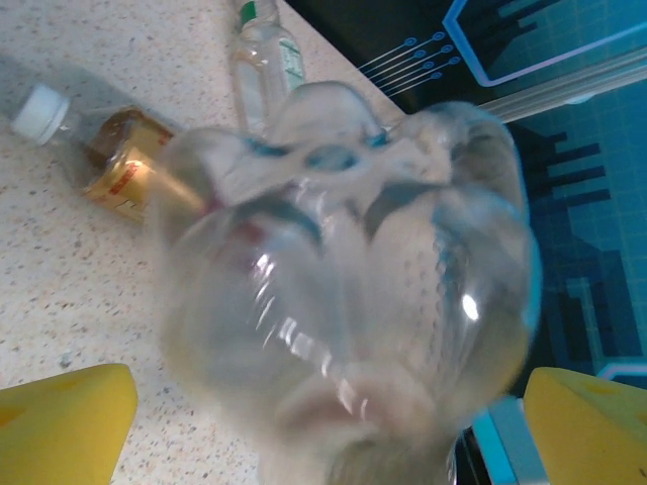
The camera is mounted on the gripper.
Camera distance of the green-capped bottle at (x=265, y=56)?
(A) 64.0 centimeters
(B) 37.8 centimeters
(B) 37.8 centimeters
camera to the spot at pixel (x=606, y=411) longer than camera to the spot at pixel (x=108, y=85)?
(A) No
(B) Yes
(A) No
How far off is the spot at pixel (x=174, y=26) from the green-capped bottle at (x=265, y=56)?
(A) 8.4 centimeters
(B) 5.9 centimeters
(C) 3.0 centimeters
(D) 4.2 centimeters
(A) 8.4 centimeters
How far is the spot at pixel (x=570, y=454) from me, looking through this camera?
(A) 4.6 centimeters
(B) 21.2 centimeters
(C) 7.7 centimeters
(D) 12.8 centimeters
(C) 7.7 centimeters
